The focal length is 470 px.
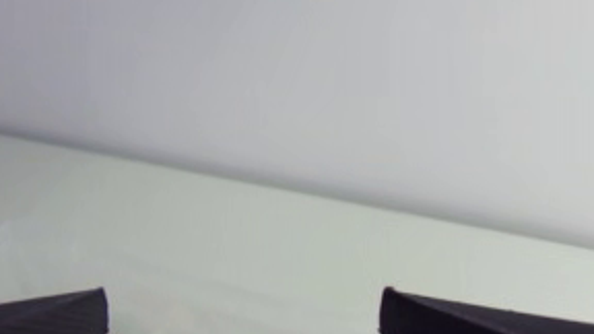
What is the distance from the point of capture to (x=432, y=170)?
533 mm

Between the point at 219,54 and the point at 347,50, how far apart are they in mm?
139

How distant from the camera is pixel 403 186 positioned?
1.835 ft

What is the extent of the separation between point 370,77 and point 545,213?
287mm

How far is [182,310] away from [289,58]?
0.994ft

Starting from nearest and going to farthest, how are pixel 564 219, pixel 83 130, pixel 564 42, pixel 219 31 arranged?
pixel 564 42
pixel 219 31
pixel 564 219
pixel 83 130

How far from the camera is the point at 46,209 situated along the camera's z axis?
0.533 metres

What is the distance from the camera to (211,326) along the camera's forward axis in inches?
10.19

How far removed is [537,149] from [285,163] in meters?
0.302

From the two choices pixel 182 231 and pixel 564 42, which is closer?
pixel 564 42

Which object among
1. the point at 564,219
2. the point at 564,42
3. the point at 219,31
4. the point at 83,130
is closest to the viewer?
the point at 564,42

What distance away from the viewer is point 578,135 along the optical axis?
1.492 feet

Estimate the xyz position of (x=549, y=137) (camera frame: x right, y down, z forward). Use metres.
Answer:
(0.281, -0.034, 0.467)

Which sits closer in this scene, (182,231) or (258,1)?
(258,1)

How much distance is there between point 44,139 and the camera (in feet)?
2.120

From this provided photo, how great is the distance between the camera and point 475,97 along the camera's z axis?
461mm

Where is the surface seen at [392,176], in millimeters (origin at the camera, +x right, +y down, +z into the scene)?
(114, 11, 551)

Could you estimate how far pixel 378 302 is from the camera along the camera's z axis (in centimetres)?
45.9

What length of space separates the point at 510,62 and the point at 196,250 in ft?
1.263

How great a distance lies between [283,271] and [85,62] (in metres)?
0.353

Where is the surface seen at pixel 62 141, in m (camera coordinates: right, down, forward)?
(-0.348, -0.041, 0.640)

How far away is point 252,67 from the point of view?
1.635ft

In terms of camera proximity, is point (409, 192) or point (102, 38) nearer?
point (102, 38)
